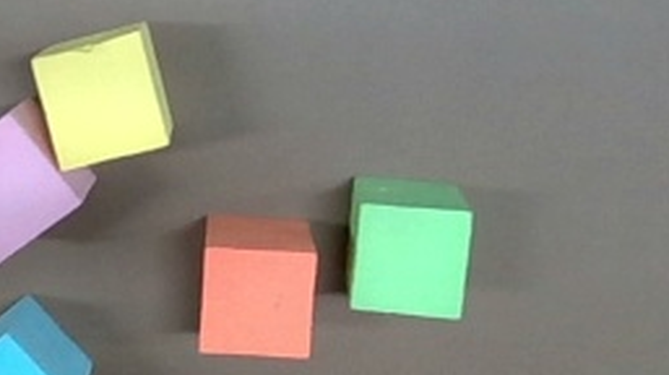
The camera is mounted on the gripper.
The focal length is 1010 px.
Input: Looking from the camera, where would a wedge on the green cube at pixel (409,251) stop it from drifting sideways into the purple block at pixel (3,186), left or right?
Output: left
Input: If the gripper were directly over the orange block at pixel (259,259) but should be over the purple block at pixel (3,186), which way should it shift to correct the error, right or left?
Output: left
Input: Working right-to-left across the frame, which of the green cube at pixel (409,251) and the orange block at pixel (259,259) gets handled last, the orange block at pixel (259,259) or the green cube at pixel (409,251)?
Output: the orange block
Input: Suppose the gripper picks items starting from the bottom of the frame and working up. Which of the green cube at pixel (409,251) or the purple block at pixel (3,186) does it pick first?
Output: the green cube
